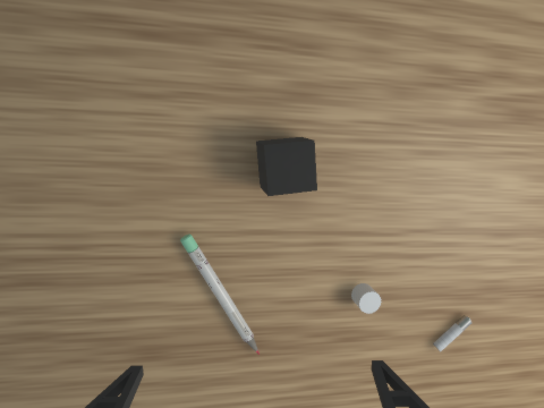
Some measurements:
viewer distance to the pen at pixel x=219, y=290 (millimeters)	381
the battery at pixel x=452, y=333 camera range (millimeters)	439
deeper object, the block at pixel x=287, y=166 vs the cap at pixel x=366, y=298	cap
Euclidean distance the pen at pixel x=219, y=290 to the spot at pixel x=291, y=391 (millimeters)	135
